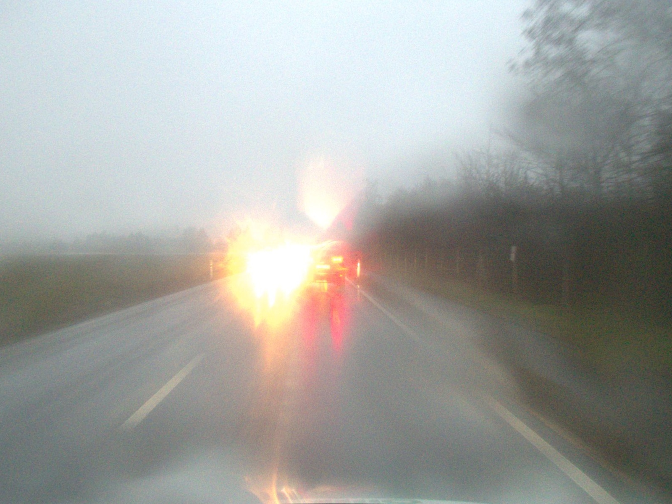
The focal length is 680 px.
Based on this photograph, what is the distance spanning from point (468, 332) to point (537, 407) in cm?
605

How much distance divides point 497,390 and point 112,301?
16715mm

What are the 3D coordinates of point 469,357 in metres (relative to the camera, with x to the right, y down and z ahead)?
(1.99, 1.50, 10.12)

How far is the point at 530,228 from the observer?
80.3 feet

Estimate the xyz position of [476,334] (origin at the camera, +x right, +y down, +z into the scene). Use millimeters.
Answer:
(2669, 1498, 12903)

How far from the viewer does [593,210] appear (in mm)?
21031

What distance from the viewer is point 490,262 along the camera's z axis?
93.5 ft

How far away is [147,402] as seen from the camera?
664 centimetres

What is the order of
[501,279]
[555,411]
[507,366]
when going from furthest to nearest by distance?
[501,279] > [507,366] > [555,411]

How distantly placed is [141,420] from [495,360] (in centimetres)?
566

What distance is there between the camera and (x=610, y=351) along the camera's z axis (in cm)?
1205

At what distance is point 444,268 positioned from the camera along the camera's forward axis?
133 feet

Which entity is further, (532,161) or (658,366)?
(532,161)

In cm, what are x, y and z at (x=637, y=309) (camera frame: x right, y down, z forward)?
(743, 135, 1672)

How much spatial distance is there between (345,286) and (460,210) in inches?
681

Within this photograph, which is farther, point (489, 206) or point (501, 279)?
point (501, 279)

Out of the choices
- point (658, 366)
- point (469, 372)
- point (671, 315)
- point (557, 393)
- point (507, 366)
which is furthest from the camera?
point (671, 315)

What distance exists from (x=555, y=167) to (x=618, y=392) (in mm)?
24988

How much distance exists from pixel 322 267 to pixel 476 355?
15.3 meters

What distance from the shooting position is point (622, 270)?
653 inches

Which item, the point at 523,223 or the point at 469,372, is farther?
the point at 523,223

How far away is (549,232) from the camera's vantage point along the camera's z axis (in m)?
23.1

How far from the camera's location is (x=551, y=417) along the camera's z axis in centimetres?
660
